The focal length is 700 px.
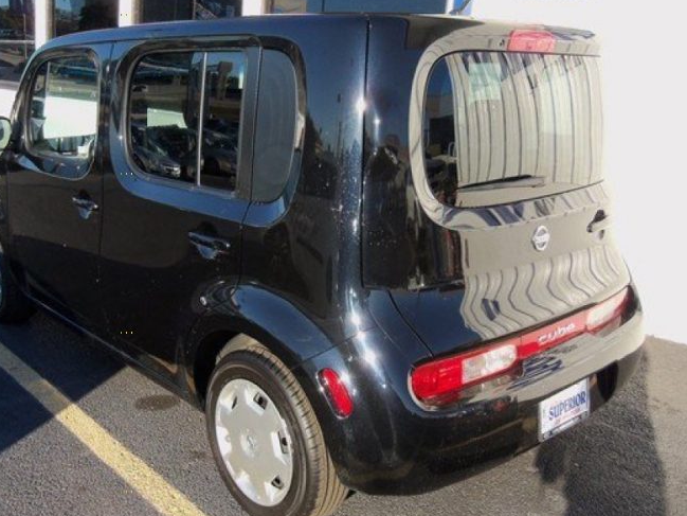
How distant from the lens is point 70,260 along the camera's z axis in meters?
3.56

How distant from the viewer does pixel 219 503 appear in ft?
9.28

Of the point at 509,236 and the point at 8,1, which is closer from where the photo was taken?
the point at 509,236

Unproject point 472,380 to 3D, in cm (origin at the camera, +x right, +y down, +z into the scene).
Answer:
(43, 41, 233)

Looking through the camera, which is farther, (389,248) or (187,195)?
(187,195)

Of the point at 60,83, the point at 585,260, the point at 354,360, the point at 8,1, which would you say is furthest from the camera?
the point at 8,1

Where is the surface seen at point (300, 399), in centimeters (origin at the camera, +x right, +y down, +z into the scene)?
(-15, 48, 239)

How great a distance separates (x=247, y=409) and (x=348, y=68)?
1.29 m

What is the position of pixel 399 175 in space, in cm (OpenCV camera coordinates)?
(18, -26, 225)

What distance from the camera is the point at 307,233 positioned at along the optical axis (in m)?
2.37

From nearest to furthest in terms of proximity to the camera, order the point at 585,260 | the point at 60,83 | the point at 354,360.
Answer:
the point at 354,360 → the point at 585,260 → the point at 60,83

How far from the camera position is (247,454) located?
268 cm

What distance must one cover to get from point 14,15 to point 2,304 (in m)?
11.4

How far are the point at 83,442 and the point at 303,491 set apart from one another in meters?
1.32

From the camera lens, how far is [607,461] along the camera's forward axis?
10.7ft

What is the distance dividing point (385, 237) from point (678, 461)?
6.94ft

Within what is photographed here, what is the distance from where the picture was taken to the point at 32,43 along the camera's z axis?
43.4 feet

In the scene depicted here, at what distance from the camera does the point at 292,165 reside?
243 cm

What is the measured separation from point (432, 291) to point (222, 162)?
0.99 m

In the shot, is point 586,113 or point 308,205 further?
point 586,113

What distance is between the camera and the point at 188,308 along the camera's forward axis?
2841 millimetres

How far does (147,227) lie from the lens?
300 cm

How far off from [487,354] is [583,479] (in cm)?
115
